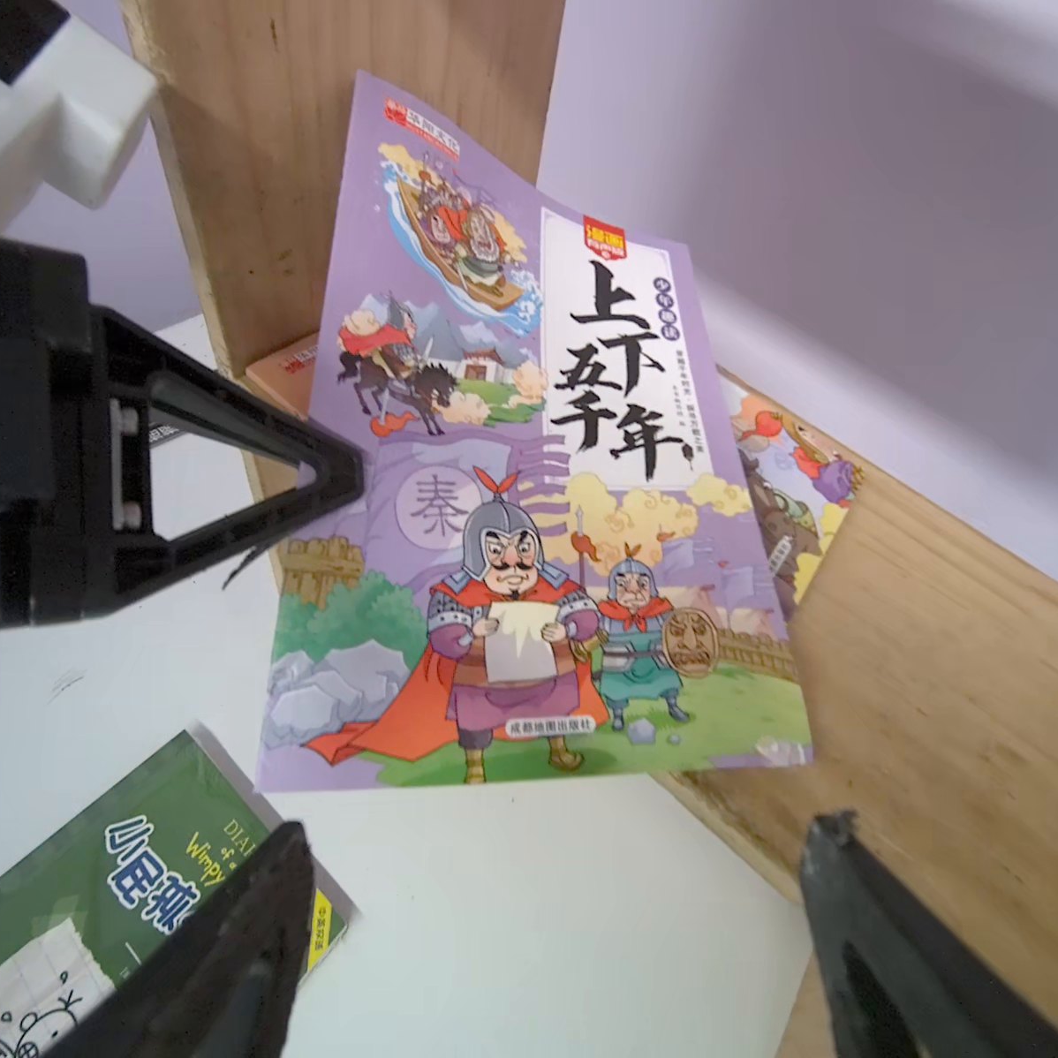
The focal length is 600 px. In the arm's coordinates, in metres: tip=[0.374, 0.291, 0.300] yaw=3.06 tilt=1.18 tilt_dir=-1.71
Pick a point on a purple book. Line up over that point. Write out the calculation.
Purple book: at (524, 512)
Where the gripper would land: (469, 1002)
Gap right in the image ≈ -0.003 m
Gap up in the image ≈ 0.115 m
Image right, in the arm's axes = (cos(yaw), sin(yaw)) = (cos(3.06), sin(3.06)) = (-0.997, 0.082)
Image up, in the arm's axes = (-sin(yaw), cos(yaw)) = (-0.082, -0.997)
Move = gap right × image right + gap up × image up = -0.003 × (-0.997, 0.082) + 0.115 × (-0.082, -0.997) = (-0.006, -0.115) m
New position = tip + move = (0.374, 0.291) + (-0.006, -0.115) = (0.368, 0.176) m
Distance to move = √((-0.006)² + (-0.115)²) = 0.115 m
Lined up before moving (within 0.02 m)? 0.115 ≥ 0.02, so no
